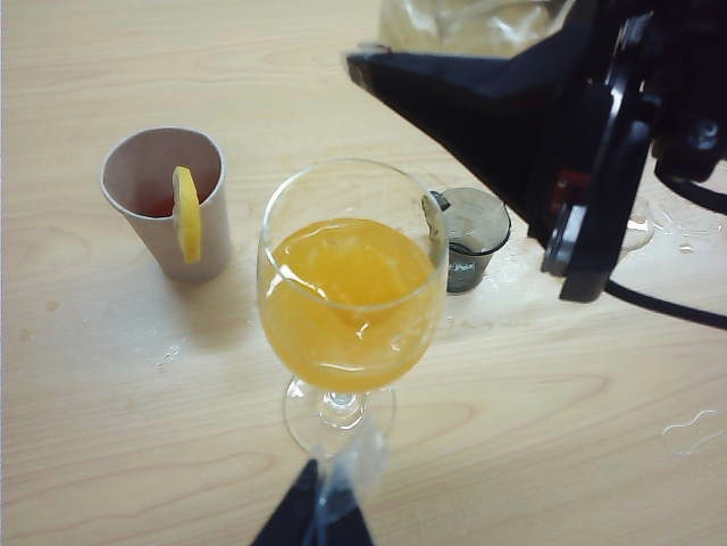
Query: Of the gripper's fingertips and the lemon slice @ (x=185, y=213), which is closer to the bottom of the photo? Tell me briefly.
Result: The gripper's fingertips are closer to the bottom edge than the lemon slice @ (x=185, y=213).
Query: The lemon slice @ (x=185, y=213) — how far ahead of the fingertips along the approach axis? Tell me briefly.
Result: About 187 millimeters along the axis.
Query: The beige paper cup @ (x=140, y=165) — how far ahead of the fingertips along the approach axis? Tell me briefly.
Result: About 269 millimeters along the axis.
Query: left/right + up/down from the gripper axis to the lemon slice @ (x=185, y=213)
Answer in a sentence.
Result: To center the lemon slice @ (x=185, y=213) on the tool axis, the gripper moves 91 millimeters to the left and 24 millimeters down.
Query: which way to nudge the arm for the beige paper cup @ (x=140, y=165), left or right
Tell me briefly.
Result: From what I can see, left.
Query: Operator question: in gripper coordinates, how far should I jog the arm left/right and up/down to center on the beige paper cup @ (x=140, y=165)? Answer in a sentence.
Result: It's 148 millimeters to the left and 24 millimeters down in the gripper's frame.
